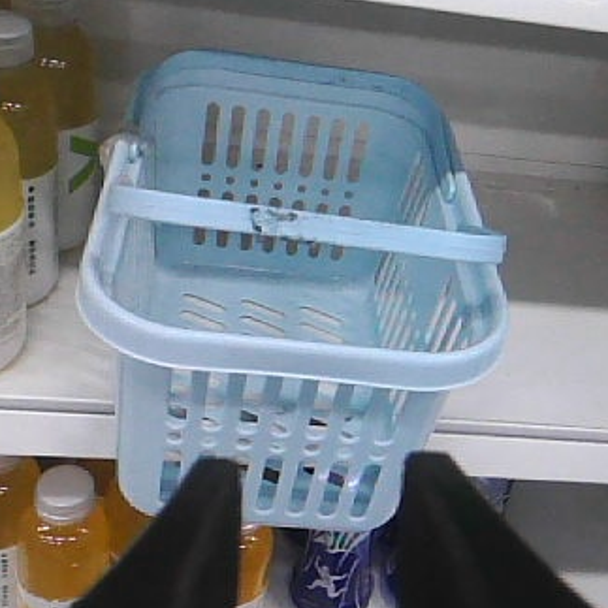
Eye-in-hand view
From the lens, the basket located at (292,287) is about 0.681 m away.
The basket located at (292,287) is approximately 0.196 m in width.
